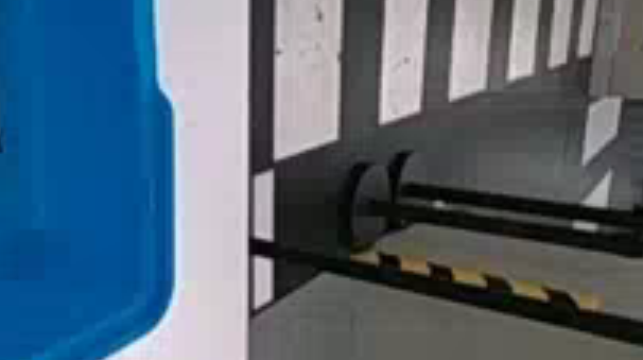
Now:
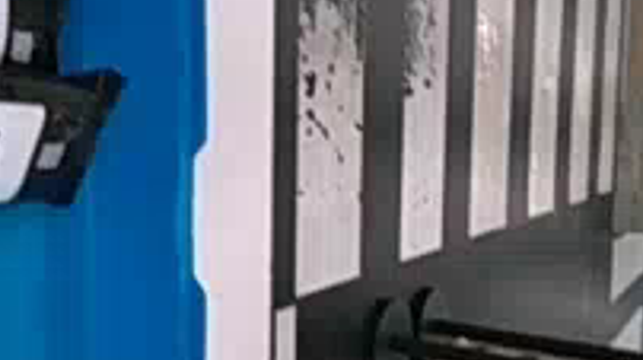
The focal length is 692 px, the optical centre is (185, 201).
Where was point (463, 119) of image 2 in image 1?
out of view
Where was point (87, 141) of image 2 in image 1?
out of view
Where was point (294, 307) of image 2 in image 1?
[272, 171]
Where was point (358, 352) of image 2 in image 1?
[335, 214]
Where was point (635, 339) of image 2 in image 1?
[602, 200]
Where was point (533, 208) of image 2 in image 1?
[513, 70]
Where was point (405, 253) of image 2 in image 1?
[385, 116]
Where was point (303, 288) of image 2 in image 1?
[282, 151]
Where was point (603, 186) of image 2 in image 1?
[583, 49]
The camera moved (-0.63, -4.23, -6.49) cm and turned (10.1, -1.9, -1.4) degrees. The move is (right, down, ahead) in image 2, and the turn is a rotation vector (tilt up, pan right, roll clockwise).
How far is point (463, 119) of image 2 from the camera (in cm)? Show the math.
Match in image 1: out of view, so can't triangulate
Depth by eye ≈ 298.2 cm
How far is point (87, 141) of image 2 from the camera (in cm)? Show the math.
Match in image 1: out of view, so can't triangulate
Depth by eye ≈ 37.0 cm
